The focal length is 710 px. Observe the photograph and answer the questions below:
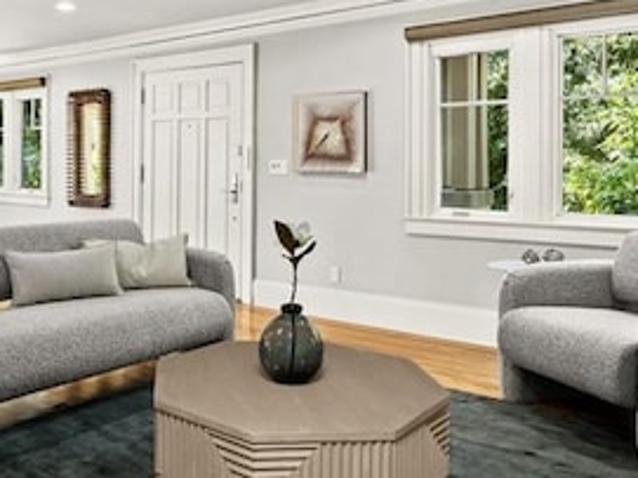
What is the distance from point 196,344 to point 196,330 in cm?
7

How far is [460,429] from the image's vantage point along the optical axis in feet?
10.2

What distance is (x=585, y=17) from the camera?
13.9ft

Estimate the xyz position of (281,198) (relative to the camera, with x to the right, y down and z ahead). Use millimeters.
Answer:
(-311, -312, 5463)

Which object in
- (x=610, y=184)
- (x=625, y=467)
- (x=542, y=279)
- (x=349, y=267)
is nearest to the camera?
(x=625, y=467)

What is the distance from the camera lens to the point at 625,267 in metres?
3.67

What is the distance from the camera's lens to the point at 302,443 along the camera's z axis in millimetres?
1812

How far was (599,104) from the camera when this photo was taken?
4.33 m

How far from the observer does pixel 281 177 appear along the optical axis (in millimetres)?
5456

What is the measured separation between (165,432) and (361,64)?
3.59 meters

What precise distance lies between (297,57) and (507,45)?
4.99 ft

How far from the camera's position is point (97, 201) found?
660cm

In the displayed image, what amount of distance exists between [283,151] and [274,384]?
342 centimetres

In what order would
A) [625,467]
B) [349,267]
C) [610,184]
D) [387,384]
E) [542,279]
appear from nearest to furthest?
1. [387,384]
2. [625,467]
3. [542,279]
4. [610,184]
5. [349,267]

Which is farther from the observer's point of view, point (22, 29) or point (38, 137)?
point (38, 137)

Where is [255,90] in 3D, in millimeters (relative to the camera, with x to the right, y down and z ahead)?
(-515, -1168, 5526)

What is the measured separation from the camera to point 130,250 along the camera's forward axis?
3.67m

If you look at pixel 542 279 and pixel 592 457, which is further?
pixel 542 279

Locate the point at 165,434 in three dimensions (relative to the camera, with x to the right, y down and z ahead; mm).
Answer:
(-435, 543, 1988)

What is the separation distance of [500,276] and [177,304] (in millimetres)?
2139

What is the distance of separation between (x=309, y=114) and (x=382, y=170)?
0.72 metres

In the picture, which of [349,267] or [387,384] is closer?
[387,384]

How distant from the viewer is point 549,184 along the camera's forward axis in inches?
175
